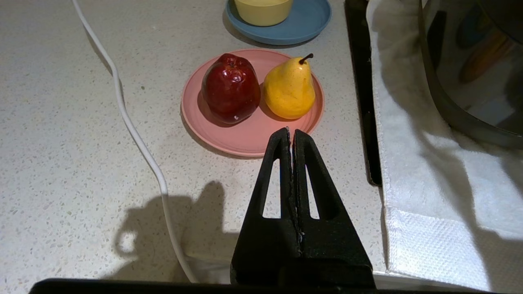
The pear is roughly 6.2 cm across.
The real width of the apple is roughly 6.9 cm.
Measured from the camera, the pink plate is 34.0 cm away.
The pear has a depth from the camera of 32.6 cm.
